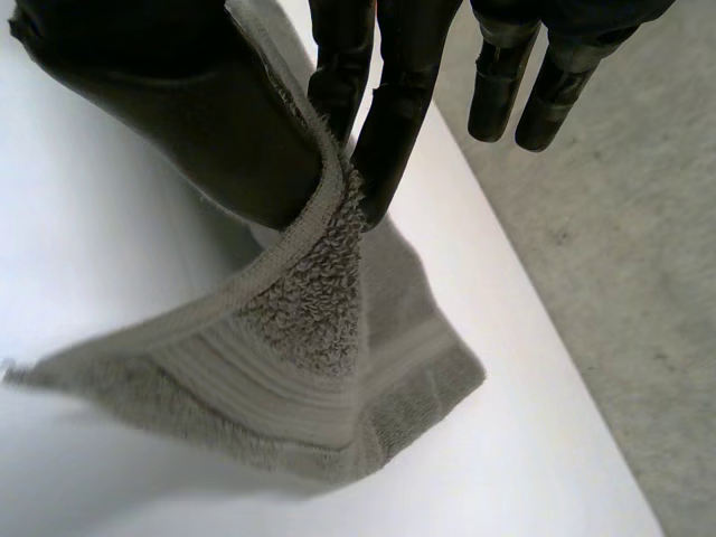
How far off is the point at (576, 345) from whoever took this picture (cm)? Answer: roughly 64.7 centimeters
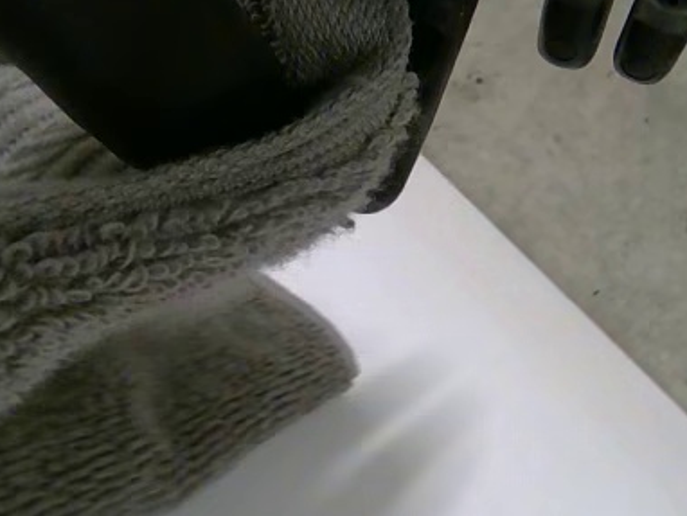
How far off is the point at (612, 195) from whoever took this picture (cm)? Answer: roughly 54.3 centimeters
